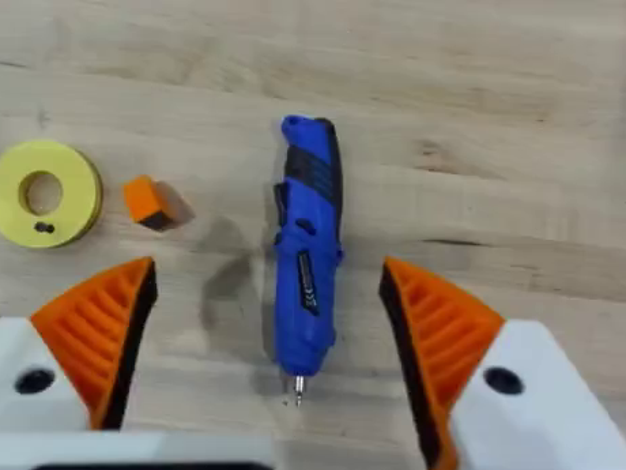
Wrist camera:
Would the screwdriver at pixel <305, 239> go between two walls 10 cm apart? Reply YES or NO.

YES

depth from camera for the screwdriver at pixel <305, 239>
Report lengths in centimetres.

38.4 cm

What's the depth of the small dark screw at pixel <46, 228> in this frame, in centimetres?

39.7 cm

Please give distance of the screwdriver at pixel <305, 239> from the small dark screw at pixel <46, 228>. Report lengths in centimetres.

20.6 cm

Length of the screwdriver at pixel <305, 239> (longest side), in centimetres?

20.2 cm

